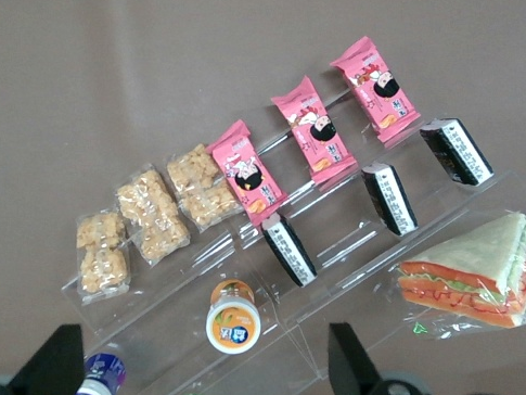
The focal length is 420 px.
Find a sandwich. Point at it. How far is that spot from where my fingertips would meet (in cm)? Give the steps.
Where the fingertips would meet: at (209, 327), depth ≈ 15.5 cm
Sandwich: at (480, 276), depth ≈ 34.5 cm
Forward = object depth - fingertip depth = 34.5 - 15.5 = 19.0 cm
Right of the fingertips ≈ 21.3 cm
Down from the fingertips ≈ 2.3 cm
Total distance = √(forward² + right² + down²) = √(19.0² + 21.3² + 2.3²) = 28.6 cm
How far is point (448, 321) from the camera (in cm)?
41.1
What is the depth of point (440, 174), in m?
0.574
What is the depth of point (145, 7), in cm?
56.7
